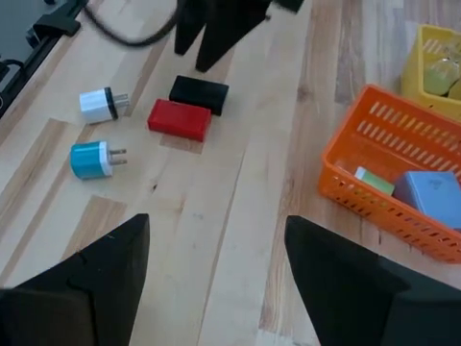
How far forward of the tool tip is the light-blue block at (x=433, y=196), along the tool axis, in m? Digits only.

0.152

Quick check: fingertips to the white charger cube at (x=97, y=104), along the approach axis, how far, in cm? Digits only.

23.8

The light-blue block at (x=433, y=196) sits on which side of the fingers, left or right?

right

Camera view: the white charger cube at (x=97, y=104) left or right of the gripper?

left

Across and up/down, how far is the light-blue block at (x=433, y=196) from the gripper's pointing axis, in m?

right by 0.204, down by 0.057

